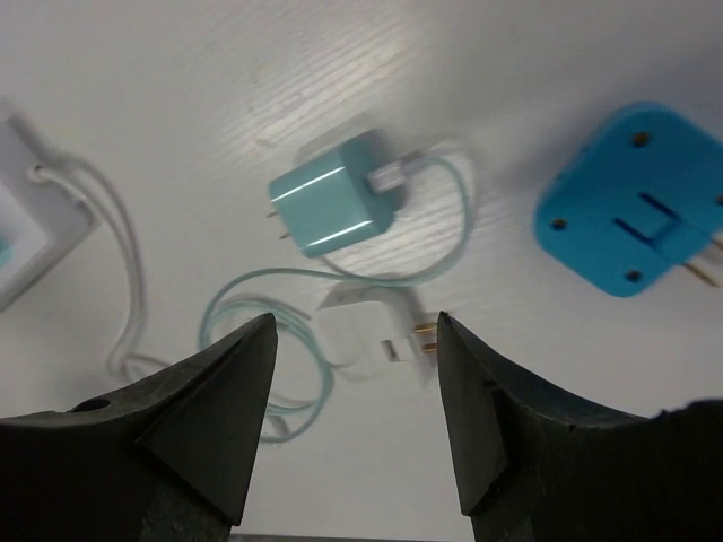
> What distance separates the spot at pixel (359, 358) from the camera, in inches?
9.9 in
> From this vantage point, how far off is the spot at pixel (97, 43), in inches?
8.7 in
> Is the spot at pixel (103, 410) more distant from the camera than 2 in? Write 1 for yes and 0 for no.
1
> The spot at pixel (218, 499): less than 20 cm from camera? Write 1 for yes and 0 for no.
1
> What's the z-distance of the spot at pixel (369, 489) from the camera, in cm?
33.2 cm
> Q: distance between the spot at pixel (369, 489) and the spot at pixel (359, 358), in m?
0.141 m
